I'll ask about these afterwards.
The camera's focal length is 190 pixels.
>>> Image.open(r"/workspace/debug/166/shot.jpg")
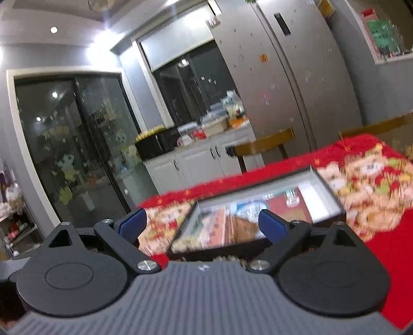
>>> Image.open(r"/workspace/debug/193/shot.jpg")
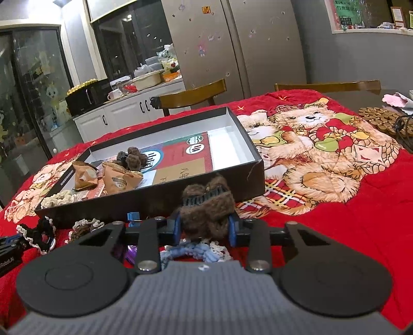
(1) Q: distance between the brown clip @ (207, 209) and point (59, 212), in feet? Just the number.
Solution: 0.7
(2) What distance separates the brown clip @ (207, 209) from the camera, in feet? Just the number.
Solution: 0.4
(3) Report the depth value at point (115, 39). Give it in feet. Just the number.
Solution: 5.7
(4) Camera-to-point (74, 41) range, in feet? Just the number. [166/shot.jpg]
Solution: 4.8
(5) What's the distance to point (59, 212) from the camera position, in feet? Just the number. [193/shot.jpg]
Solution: 0.6
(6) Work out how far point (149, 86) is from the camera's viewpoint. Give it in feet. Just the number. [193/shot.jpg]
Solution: 5.5
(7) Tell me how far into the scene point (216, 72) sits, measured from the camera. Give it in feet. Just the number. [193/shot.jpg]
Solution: 4.0
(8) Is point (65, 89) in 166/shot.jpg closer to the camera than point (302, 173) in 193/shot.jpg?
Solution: No
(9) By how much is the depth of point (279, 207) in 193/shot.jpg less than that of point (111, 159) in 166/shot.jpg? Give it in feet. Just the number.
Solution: 5.9
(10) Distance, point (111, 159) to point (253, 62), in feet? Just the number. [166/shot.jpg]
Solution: 5.6
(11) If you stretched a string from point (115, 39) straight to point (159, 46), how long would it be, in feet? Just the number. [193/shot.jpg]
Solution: 1.9
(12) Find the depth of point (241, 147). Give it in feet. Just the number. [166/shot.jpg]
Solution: 3.9
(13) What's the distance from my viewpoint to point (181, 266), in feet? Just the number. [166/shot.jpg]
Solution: 0.2
